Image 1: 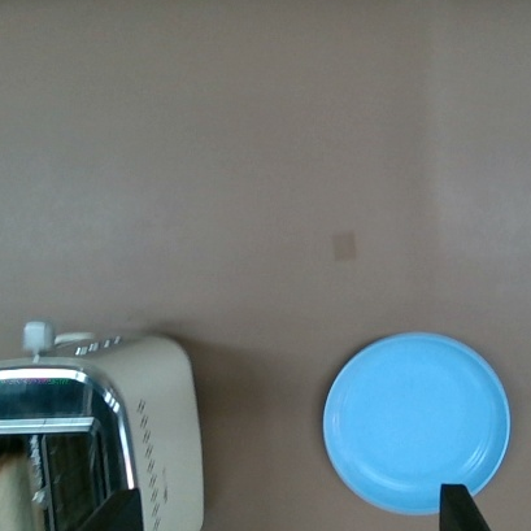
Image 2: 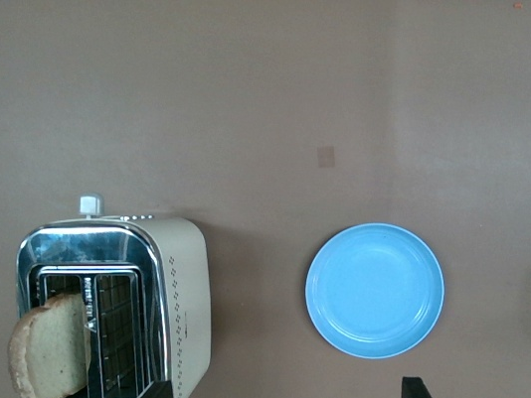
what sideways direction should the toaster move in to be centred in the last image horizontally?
Right
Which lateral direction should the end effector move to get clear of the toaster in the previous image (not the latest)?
Right
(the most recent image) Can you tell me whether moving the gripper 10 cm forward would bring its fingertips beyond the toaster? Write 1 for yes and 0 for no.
0
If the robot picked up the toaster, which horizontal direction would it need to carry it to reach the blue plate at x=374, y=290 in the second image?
Right
